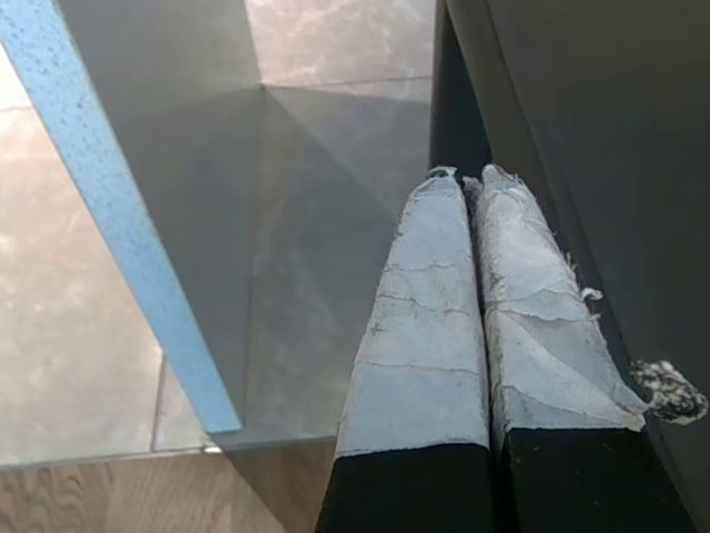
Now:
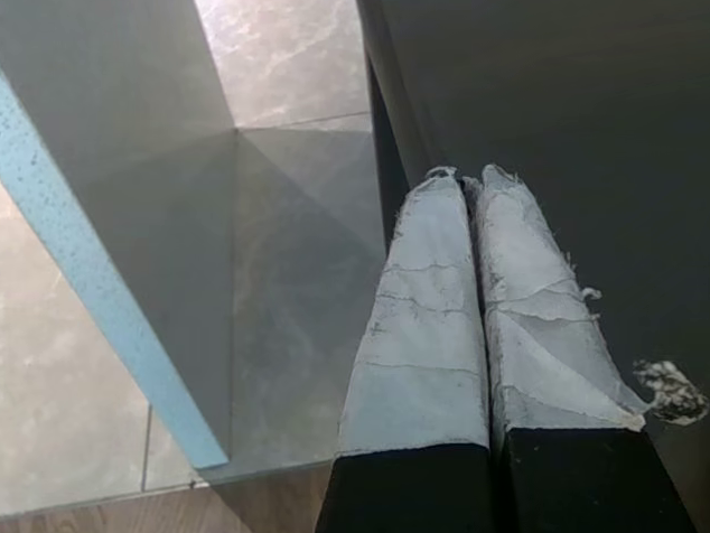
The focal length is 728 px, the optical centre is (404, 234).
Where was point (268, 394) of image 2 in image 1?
[284, 362]
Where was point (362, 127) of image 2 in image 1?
[392, 94]
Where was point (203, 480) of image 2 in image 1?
[214, 445]
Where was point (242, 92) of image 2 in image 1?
[271, 48]
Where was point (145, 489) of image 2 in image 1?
[154, 450]
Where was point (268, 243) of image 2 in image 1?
[291, 206]
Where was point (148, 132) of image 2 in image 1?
[186, 82]
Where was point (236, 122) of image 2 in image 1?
[263, 78]
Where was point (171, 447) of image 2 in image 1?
[184, 408]
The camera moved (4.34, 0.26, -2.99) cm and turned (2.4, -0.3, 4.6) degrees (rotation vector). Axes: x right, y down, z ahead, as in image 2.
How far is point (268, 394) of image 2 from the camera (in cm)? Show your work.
In image 1: (284, 362)
Lens distortion: small
Corrected for the turn = (284, 362) rotated by (-2.4, 0.3, -4.6) degrees = (299, 403)
Disparity in x = 299 − 268 = 31 px
Pixels from centre = 299 − 404 = -105 px
Depth = (focal length × move right − pixels from centre × move ahead) ÷ disparity = (728 × 4.34 − (-105) × (-2.99)) ÷ 31 = (3159.52 − 313.95) ÷ 31 = 2845.57 ÷ 31 = 91.8 cm
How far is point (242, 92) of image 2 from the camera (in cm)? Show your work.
In image 1: (271, 48)
Lens distortion: small
Corrected for the turn = (271, 48) rotated by (-2.4, 0.3, -4.6) degrees = (263, 91)
Disparity in x = 263 − 242 = 21 px
Pixels from centre = 263 − 404 = -141 px
Depth = (focal length × move right − pixels from centre × move ahead) ÷ disparity = (728 × 4.34 − (-141) × (-2.99)) ÷ 21 = (3159.52 − 421.59) ÷ 21 = 2737.93 ÷ 21 = 130.4 cm
